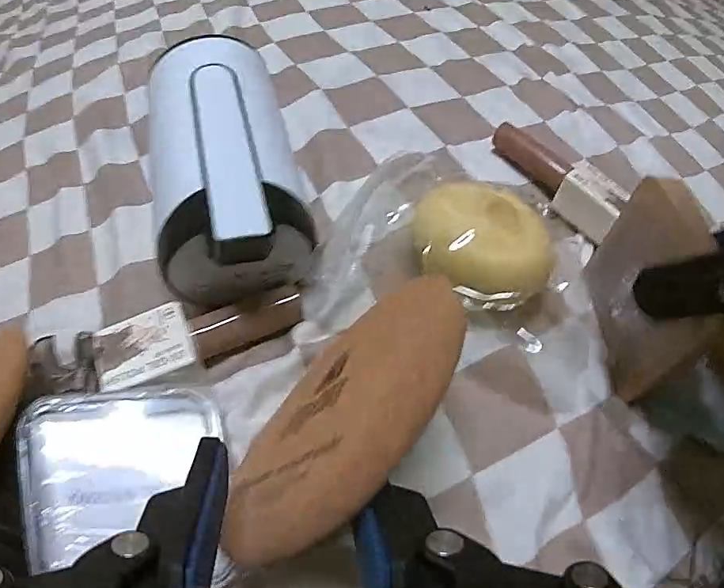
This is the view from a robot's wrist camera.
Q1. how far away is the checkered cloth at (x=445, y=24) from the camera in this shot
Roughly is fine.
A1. Around 13 in

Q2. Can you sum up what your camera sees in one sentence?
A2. My gripper is over a brown and white checkered cloth, with a tan oval object between its jaws and a pale cylindrical container, a yellow round item in clear plastic and other small things around it.

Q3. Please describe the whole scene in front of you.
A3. A wrinkled brown and white checkered cloth covers the surface, and several objects are scattered across it. There's a pale cylinder with a handle lying on its side, a yellow round item on clear plastic, brown sticks with white labels, a shiny square container and a brown block-like object with a dark part on it. At the bottom, the dark jaws of my gripper are on either side of a tan oval piece with dark printing.

